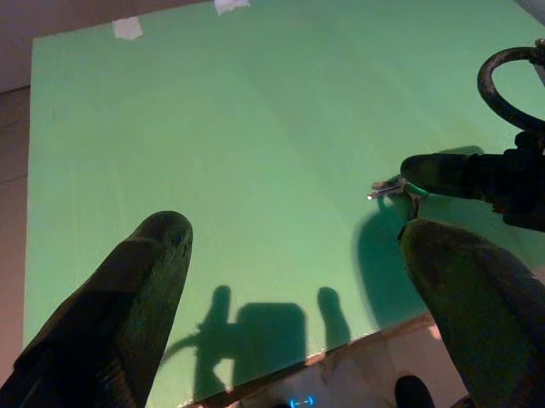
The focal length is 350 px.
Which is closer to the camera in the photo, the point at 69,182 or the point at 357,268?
the point at 357,268

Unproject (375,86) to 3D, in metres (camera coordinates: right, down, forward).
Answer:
(0.109, -0.132, 0.374)

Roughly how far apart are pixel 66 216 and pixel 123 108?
0.132m

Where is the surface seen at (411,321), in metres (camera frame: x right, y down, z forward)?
(0.101, 0.085, 0.255)

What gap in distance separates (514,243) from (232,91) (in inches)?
11.90

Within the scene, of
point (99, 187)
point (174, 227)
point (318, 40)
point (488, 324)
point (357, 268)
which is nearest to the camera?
point (488, 324)

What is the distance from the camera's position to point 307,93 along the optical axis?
0.370 m

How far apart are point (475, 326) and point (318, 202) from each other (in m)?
0.232

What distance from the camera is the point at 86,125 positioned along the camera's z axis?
353 millimetres

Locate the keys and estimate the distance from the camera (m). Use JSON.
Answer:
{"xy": [392, 187], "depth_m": 0.305}

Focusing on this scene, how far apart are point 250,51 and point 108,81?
167 millimetres

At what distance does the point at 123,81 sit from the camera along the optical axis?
1.265 feet

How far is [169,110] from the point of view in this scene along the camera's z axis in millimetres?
360

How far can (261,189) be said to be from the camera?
0.309 meters

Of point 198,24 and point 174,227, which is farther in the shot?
point 198,24

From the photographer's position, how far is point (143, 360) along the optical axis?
0.070 m

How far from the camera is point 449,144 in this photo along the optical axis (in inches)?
13.06

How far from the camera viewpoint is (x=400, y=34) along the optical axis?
1.389 feet
